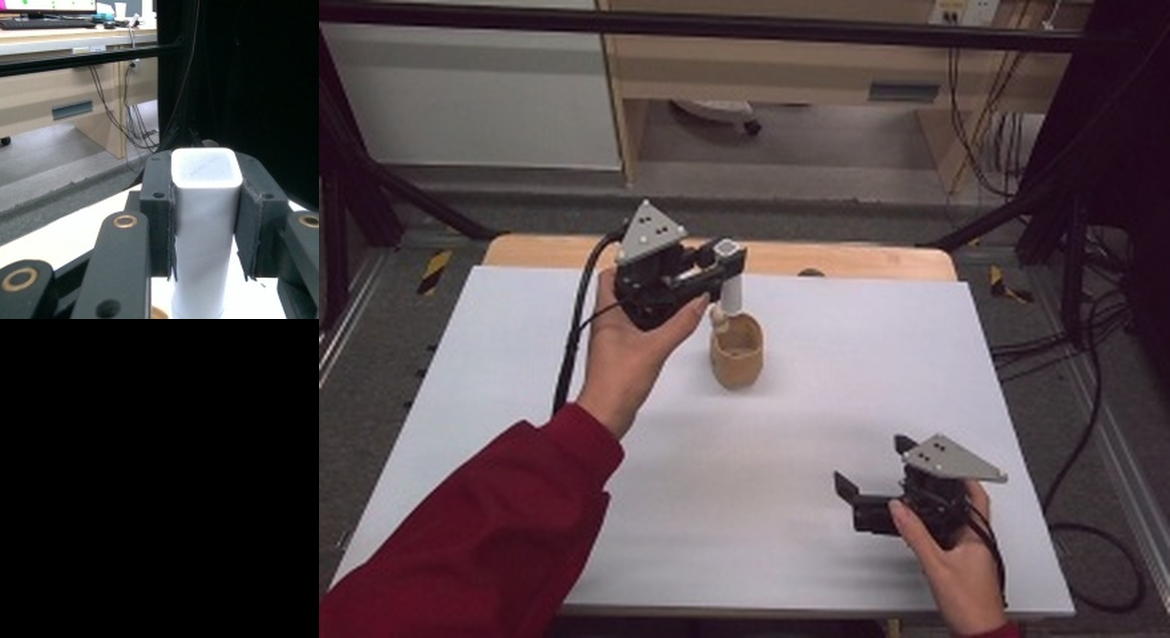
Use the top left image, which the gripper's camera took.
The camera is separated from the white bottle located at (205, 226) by 9 cm.
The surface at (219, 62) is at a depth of 140 cm.
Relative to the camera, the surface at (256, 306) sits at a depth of 34 cm.
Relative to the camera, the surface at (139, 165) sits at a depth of 172 cm.
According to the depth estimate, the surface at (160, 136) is 162 cm from the camera.
